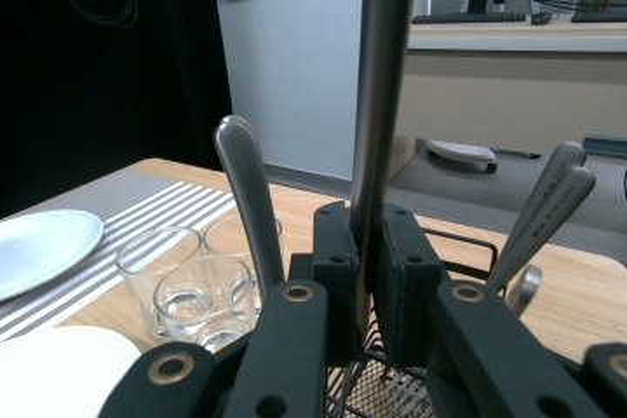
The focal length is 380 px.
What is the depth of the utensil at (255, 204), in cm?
14.5
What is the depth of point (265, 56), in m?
1.72
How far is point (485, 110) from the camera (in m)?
1.38
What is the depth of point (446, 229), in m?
0.48
